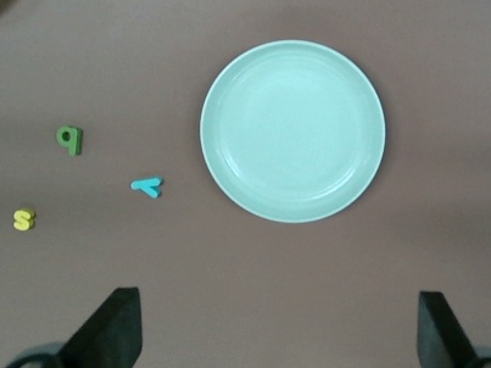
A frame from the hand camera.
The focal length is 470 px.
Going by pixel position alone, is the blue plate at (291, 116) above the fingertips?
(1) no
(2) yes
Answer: (2)
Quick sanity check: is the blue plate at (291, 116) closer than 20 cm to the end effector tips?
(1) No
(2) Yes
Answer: (1)
